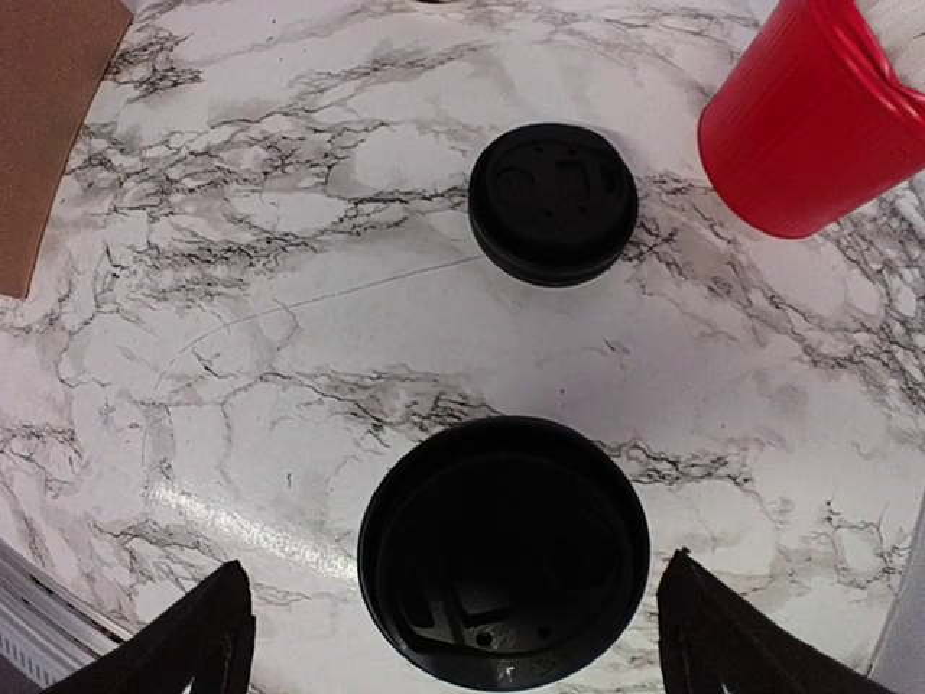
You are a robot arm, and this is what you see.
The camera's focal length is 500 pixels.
If you cut out the black lid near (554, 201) and the red cup and pasted them in a row keeping their left-to-right order, which would be leftmost, the red cup or the black lid?
the black lid
If x-coordinates increased from the right edge toward the left edge, would the red cup have a lower x-coordinate than the black lid?
yes
